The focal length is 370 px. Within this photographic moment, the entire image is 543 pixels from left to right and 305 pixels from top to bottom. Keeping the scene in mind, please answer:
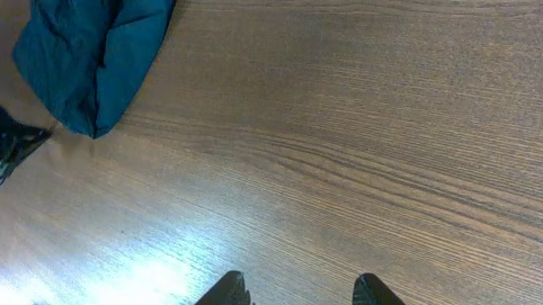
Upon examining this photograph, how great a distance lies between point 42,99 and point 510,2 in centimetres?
64.9

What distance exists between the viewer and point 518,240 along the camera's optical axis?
25.6 cm

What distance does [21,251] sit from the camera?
0.64 m

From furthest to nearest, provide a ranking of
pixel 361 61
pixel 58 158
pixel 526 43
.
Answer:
1. pixel 58 158
2. pixel 361 61
3. pixel 526 43

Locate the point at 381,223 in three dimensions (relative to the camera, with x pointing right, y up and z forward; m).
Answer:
(0.097, -0.062, 0.314)

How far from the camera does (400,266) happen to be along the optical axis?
0.986 feet

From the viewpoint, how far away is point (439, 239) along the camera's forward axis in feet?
0.94

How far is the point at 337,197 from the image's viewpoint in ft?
1.11

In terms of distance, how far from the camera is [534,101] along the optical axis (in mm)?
259

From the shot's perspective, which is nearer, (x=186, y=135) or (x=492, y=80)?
(x=492, y=80)

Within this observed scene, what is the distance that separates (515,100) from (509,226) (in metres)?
0.10

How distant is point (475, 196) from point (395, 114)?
95mm

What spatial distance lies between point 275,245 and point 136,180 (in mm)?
231

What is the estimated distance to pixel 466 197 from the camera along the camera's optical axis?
0.28 meters

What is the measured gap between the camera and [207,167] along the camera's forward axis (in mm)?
433

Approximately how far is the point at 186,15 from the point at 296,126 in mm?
230

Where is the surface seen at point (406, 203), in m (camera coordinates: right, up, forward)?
(0.115, -0.043, 0.304)

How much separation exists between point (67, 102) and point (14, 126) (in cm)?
10.2

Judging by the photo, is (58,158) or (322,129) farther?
(58,158)

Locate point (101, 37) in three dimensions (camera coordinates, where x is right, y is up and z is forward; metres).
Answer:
(-0.223, 0.152, 0.501)

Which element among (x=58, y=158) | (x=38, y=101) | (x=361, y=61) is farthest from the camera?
(x=38, y=101)

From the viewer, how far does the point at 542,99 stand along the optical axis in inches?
10.09

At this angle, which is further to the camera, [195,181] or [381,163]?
[195,181]
